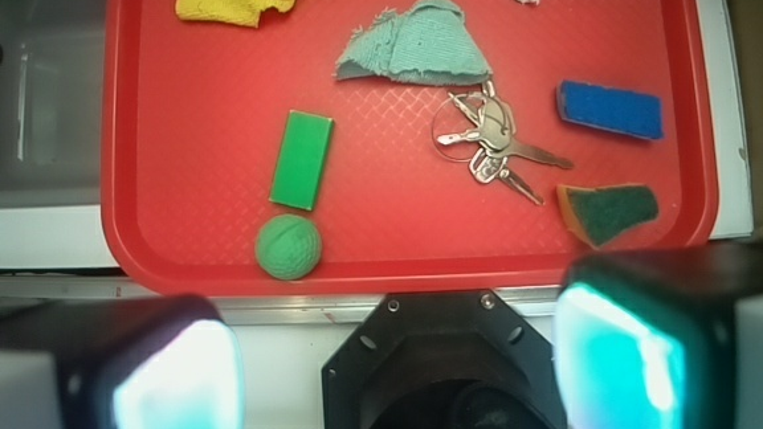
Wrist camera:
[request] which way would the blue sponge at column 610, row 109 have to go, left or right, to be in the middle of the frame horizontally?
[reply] left
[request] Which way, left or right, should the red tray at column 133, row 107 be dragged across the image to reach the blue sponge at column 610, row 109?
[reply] right
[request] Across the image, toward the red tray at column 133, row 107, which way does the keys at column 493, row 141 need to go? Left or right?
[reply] left
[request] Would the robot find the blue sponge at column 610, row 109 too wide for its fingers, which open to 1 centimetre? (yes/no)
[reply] yes
